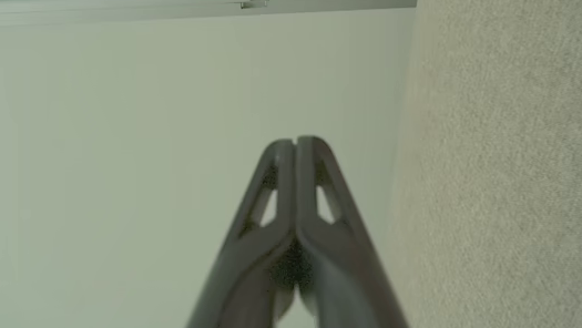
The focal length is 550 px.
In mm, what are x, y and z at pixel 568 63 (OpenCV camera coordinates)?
(108, -39, 210)

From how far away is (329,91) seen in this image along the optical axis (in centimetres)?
81.7

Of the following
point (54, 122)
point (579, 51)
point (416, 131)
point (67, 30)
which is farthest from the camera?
point (54, 122)

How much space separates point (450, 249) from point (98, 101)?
61.0 cm

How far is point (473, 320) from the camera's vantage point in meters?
0.321

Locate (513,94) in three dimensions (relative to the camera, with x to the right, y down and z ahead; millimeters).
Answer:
(104, -32, 253)

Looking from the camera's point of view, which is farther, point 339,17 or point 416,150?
point 339,17

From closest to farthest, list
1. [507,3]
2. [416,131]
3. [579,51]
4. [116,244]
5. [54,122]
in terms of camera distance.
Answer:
1. [579,51]
2. [507,3]
3. [416,131]
4. [54,122]
5. [116,244]

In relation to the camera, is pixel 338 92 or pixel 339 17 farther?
pixel 338 92

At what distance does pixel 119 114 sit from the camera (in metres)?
0.816

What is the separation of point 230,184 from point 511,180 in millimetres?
688

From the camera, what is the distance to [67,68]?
75.8 centimetres

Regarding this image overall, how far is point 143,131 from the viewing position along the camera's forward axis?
0.838m

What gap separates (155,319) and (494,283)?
958 millimetres

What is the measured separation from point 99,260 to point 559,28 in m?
0.952

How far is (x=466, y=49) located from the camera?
11.92 inches

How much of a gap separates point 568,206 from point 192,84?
64.1 cm

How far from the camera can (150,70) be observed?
0.771 metres

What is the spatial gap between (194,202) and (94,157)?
7.15 inches

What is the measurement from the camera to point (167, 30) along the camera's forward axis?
73.5 cm

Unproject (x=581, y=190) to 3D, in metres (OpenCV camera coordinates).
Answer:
(0.110, 0.010, 0.209)

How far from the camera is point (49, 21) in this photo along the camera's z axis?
711 mm

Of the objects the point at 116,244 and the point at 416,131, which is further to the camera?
the point at 116,244
